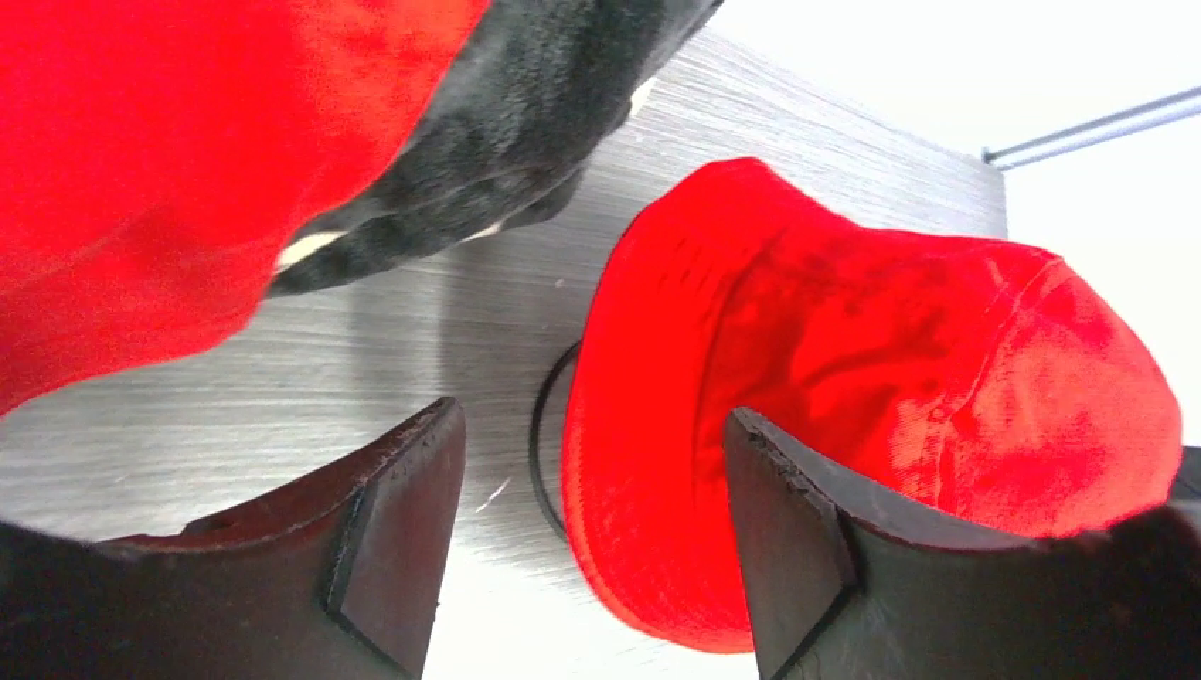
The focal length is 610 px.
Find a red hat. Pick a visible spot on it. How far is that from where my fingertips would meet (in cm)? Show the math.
Where the fingertips would meet: pixel (590, 417), depth ≈ 14.9 cm
Red hat: pixel (932, 353), depth ≈ 17.1 cm
Ahead = object depth - fingertip depth = 17.1 - 14.9 = 2.2 cm
Right of the fingertips ≈ 9.6 cm
Down from the fingertips ≈ -1.5 cm
Total distance = sqrt(ahead^2 + right^2 + down^2) = sqrt(2.2^2 + 9.6^2 + (-1.5)^2) = 10.0 cm
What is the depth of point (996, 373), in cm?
16.6
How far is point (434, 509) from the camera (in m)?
0.122
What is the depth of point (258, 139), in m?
0.093
